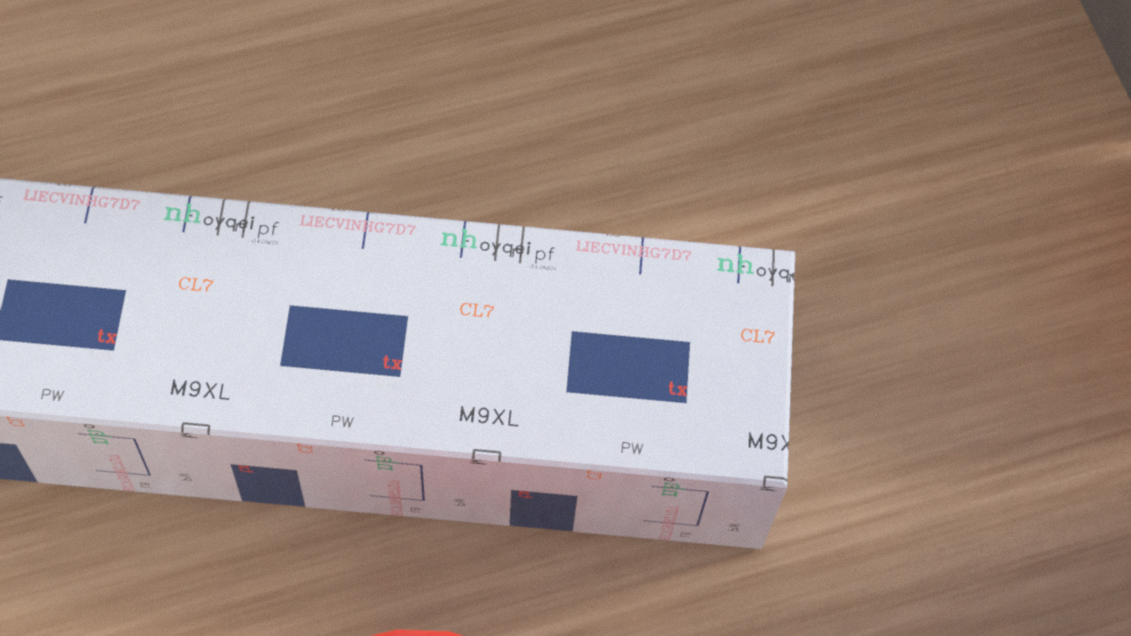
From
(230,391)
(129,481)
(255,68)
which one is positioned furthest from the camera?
(255,68)

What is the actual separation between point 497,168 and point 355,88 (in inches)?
1.40

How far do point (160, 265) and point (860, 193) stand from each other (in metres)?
0.14

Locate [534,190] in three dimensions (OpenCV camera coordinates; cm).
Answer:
(-0.6, -2.6, 39.8)

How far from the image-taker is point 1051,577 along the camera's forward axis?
366 mm

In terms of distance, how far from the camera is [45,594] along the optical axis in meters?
0.36

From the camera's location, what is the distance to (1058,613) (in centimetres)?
36.3

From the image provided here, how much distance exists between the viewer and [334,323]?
345 mm

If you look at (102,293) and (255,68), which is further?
(255,68)

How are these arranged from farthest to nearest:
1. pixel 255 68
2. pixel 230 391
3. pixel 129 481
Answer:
pixel 255 68 → pixel 129 481 → pixel 230 391

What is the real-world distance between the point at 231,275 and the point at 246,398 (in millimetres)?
25

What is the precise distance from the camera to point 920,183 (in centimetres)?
40.2

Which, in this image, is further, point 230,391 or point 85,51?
point 85,51

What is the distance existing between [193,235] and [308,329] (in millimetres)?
29

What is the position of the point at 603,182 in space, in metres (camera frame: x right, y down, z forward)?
(0.008, -0.028, 0.399)

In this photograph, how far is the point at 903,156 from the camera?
15.93 inches

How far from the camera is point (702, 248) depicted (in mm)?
354

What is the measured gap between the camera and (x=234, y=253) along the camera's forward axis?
13.77 inches

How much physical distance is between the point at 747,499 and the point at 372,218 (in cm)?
8.6

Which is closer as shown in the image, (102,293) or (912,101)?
(102,293)

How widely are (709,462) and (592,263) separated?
1.72 inches

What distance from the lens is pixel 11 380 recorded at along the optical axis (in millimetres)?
337

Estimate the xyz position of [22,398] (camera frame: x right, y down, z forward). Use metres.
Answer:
(-0.095, 0.014, 0.336)
